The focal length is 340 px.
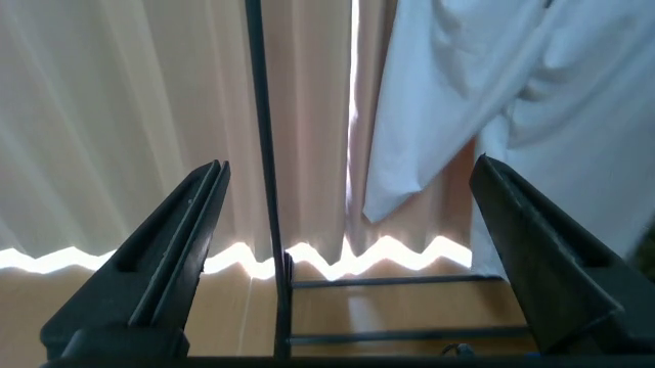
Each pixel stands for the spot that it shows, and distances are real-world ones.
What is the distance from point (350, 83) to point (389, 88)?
0.089 meters

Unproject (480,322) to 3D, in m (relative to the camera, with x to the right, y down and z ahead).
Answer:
(0.405, 0.356, 0.840)

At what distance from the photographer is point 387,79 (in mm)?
654

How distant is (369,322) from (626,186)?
0.608 m

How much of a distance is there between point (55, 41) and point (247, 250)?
67.1 centimetres

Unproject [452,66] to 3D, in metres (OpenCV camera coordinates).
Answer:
(0.227, -0.201, 0.574)

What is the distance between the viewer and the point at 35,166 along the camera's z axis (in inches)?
33.11

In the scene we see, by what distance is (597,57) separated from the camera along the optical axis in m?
0.430

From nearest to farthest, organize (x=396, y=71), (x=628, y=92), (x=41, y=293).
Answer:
(x=628, y=92), (x=396, y=71), (x=41, y=293)

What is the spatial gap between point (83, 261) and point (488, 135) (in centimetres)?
120.2

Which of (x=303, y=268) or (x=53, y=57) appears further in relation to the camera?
(x=303, y=268)

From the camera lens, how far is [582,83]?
0.455 metres

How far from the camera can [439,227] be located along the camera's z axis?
952 mm

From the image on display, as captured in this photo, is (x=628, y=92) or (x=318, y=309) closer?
(x=628, y=92)

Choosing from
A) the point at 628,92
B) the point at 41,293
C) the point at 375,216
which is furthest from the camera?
the point at 41,293

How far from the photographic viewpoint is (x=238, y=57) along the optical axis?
0.654 meters

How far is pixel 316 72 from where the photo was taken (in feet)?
2.300

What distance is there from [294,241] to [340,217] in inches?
7.88

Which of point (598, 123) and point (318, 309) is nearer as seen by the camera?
point (598, 123)

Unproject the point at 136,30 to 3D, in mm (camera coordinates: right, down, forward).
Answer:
(-342, -285, 618)

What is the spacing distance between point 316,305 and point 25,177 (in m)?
0.835

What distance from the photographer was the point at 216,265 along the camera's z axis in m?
1.016

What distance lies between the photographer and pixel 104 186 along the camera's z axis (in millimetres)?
852
